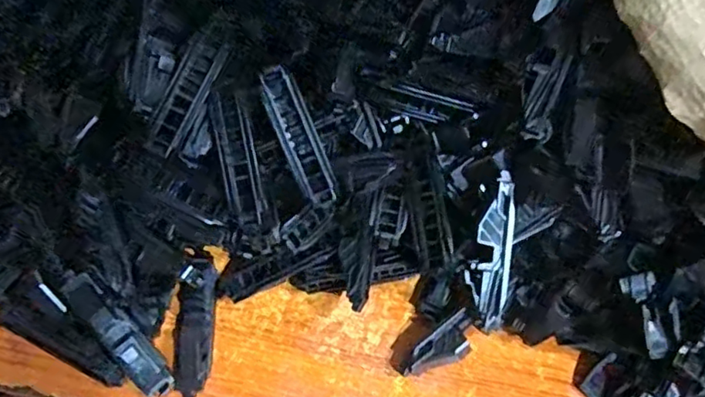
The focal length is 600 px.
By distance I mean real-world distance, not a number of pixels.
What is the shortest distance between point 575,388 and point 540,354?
0.025 meters

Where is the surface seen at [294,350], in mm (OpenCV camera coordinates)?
(-33, 86, 337)

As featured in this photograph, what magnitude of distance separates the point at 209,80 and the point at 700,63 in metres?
0.221

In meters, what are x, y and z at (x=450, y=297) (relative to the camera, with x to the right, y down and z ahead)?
(0.055, 0.056, 0.334)

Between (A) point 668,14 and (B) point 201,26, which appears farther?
(B) point 201,26

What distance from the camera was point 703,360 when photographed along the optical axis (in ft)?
0.966

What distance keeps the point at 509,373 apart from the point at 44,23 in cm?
31.9

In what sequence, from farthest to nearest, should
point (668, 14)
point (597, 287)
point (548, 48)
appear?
point (597, 287) → point (548, 48) → point (668, 14)

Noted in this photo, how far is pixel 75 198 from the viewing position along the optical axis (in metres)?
0.330

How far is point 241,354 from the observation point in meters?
0.334

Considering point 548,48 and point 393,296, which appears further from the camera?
point 393,296

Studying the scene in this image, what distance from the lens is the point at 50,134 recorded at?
0.334 m

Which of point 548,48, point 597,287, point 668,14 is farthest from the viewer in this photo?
point 597,287

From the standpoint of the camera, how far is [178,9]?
0.309m

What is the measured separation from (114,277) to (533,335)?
0.228 m

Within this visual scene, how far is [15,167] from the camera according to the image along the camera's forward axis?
0.339m

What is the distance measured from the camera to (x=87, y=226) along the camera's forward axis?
32.8 cm

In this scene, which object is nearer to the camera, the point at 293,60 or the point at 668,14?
the point at 668,14

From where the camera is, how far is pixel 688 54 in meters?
0.235

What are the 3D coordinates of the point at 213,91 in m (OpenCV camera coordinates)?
(-0.071, -0.054, 0.303)

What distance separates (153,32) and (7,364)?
0.201 m

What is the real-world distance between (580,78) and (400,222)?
0.116m

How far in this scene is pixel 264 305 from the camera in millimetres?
348
